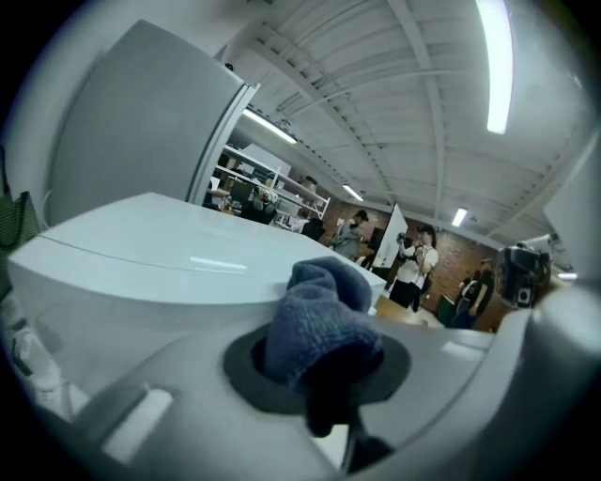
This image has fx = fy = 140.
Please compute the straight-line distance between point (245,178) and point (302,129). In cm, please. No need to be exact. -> They're about 160 centimeters apart.
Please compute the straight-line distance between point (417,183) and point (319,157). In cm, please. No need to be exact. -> They're about 261 centimeters apart.
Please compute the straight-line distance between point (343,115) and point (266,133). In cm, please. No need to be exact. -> They're about 187 centimeters apart.
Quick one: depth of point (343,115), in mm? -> Close to 1786 millimeters.
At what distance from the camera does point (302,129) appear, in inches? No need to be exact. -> The depth is 101 inches.
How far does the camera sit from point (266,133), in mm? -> Maybe 2780 millimeters.
